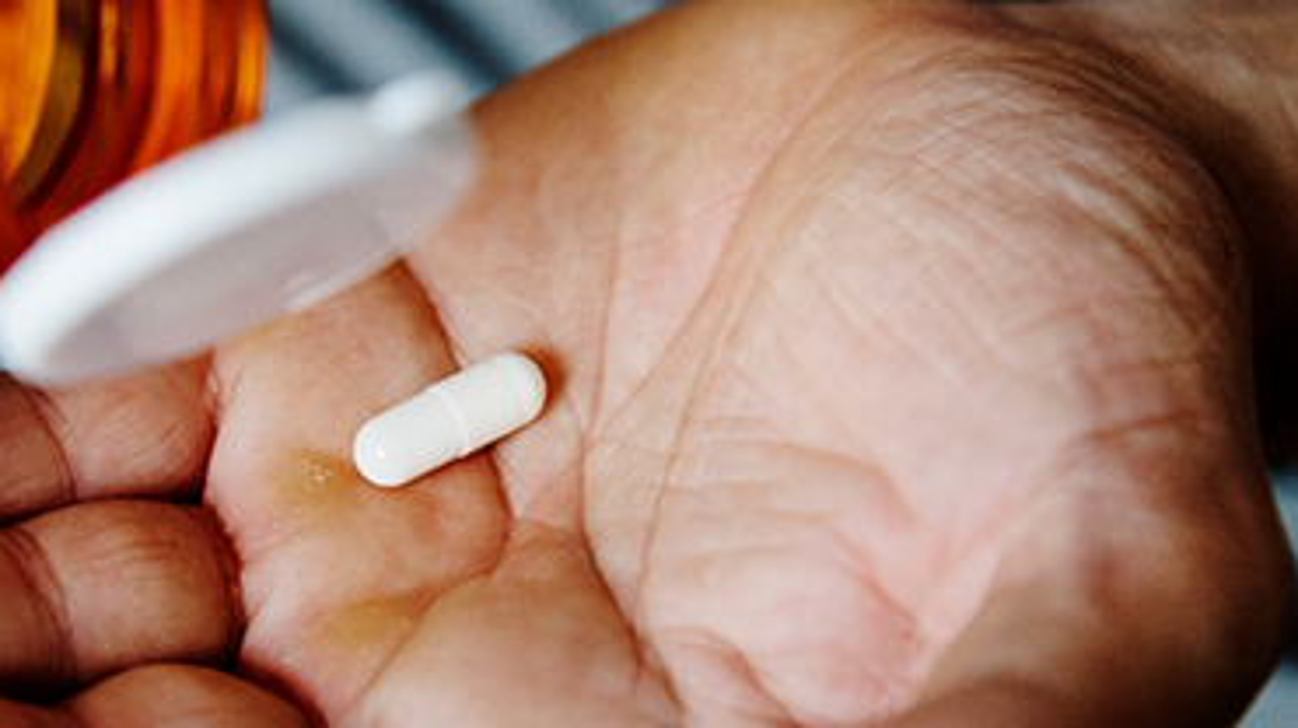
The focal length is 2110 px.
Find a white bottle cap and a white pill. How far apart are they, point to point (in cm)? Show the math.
White bottle cap: at (236, 232), depth ≈ 15.5 cm
White pill: at (453, 421), depth ≈ 19.9 cm
Offset across the image ≈ 2.2 cm
Depth offset = 19.9 − 15.5 = 4.4 cm
Distance = √(offset across the image² + depth offset²) = √(2.2² + 4.4²) = 4.9 cm
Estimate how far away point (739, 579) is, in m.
0.171
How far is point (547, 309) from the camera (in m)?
0.217
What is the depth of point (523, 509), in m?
0.201
